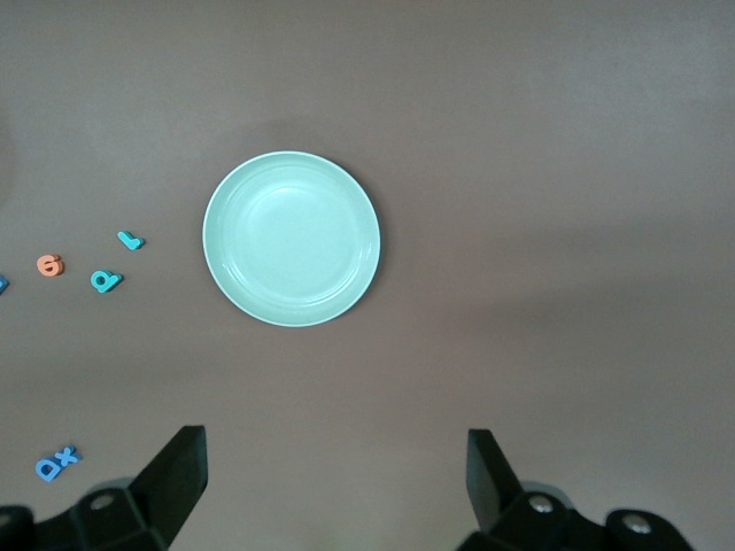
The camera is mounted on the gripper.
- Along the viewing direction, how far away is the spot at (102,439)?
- 59.3 cm, roughly.
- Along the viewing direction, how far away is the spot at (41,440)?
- 59.5 cm, roughly.
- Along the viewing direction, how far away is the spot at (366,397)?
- 57.0 cm, roughly.
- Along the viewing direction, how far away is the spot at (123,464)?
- 60.2 cm, roughly.
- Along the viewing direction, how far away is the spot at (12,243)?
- 52.9 cm, roughly.
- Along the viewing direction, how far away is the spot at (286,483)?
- 60.4 cm, roughly.
